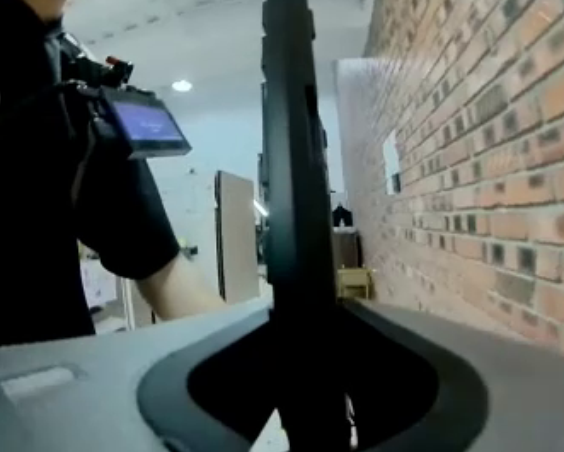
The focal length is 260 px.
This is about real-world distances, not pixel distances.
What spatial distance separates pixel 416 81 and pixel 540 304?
73.2 cm

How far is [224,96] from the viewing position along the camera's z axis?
15.587 ft

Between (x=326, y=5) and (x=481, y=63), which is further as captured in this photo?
(x=326, y=5)

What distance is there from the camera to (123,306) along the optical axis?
1909 mm

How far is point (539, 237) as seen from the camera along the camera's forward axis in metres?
0.29

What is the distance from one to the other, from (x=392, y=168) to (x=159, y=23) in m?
1.98

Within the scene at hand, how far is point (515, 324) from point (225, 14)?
6.898 feet

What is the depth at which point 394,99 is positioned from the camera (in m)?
0.97

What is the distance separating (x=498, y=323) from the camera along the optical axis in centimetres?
42.5

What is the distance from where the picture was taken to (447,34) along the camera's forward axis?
43.4 centimetres

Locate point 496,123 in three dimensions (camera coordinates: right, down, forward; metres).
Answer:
(0.394, -0.174, 0.352)

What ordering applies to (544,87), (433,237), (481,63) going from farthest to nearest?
(433,237)
(481,63)
(544,87)

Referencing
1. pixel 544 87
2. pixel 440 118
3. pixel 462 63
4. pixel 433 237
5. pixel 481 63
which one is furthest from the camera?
pixel 433 237

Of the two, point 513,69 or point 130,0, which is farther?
point 130,0

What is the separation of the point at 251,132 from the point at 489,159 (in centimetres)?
486.9

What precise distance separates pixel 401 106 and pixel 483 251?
2.288 feet

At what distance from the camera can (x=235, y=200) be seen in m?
2.83

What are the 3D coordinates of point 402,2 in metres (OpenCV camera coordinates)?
(0.416, -0.783, 0.636)

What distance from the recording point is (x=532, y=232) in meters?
0.31

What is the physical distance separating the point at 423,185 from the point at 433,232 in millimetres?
169

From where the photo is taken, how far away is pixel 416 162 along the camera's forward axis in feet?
2.72

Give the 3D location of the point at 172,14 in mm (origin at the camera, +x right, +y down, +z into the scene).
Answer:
(-869, -1487, 1465)

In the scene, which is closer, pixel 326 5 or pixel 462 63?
pixel 462 63
